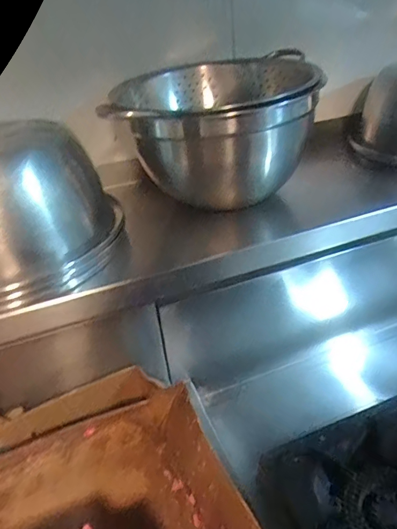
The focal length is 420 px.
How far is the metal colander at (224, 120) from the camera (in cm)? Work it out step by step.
Endpoints: (96, 114), (326, 77)
Actual size ≈ 32.2 cm
Size in the image = sqrt((326 - 96)^2 + (114 - 77)^2) = 233 px
Depth = focal length * actual size / size in the image = 420 * 32.2 / 233 = 58.0 cm
